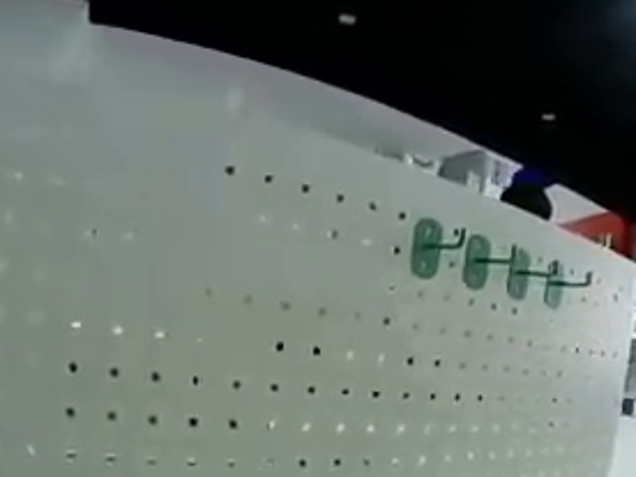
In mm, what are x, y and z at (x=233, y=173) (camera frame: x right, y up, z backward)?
(-53, 41, -304)

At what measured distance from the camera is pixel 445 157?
11.171 feet

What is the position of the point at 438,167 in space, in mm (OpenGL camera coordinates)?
(763, 475, -3070)

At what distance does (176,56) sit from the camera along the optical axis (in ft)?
9.100

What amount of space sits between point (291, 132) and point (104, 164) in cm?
12.2

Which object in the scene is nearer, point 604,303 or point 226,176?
point 226,176

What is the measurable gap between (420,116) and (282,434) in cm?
342.7

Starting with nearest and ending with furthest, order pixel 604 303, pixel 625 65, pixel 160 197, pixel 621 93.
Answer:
pixel 160 197, pixel 604 303, pixel 625 65, pixel 621 93

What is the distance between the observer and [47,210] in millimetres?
255

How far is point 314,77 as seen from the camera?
10.281 ft

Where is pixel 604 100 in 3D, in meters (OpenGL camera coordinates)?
(1.942, 1.069, -2.925)

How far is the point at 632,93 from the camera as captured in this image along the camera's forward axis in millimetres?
2761

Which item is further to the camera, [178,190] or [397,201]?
[397,201]

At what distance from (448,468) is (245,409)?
18.1 cm

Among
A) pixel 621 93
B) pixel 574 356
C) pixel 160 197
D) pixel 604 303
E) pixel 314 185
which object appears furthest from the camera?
pixel 621 93

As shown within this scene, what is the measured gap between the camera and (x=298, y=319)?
313 millimetres

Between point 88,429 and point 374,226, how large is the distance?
0.230 metres

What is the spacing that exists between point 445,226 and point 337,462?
0.193m

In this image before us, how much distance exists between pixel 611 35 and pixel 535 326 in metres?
2.796

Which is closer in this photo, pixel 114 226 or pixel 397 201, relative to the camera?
pixel 114 226

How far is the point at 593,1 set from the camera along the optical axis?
215.8cm

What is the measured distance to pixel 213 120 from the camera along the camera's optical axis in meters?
0.300

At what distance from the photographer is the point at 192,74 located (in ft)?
9.197
